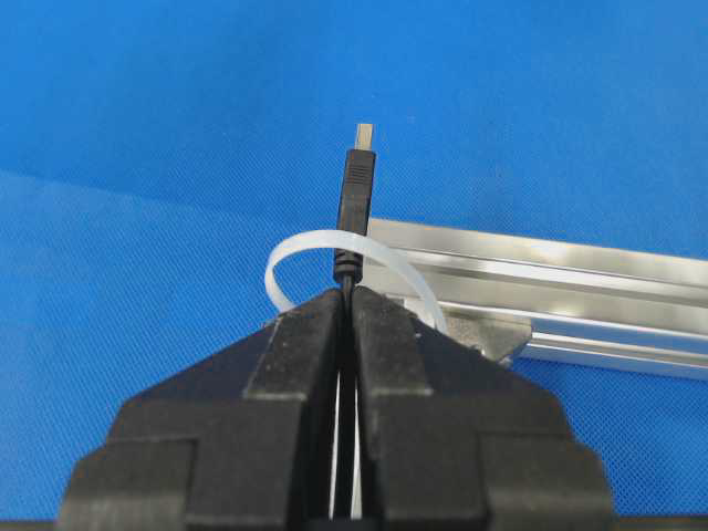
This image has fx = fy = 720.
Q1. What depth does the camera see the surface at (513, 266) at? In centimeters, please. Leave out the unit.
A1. 21.1

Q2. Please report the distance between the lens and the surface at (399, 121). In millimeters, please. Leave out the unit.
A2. 274

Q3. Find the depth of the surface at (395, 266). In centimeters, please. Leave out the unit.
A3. 16.9

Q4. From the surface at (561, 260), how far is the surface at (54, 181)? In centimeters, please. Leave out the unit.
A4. 17.7

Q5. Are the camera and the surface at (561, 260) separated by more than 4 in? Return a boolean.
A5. True

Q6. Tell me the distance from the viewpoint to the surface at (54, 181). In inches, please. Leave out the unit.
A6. 10.2

